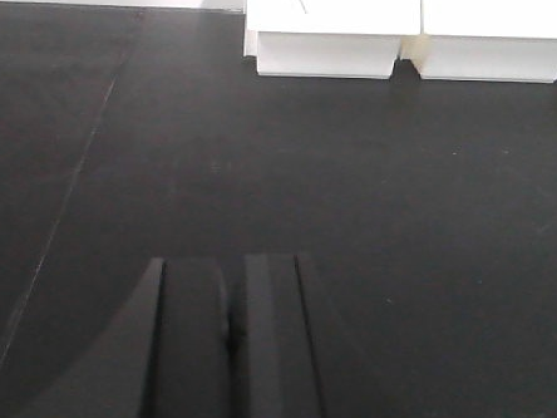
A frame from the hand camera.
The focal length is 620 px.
<question>Depth check: which is nearer the camera, the spot at [137, 72] or the spot at [536, 365]?</question>
<answer>the spot at [536, 365]</answer>
<question>Camera-to-spot at [68, 375] range? [m]</question>
<answer>0.080 m</answer>
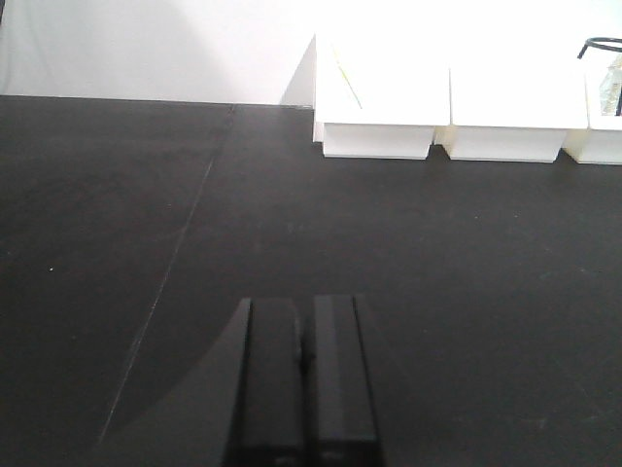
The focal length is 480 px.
<question>Depth check: which is nearer the camera, the spot at [339, 420] or the spot at [378, 18]?</question>
<answer>the spot at [339, 420]</answer>
<question>Camera-to-spot at [209, 380] range? [m]</question>
<answer>0.082 m</answer>
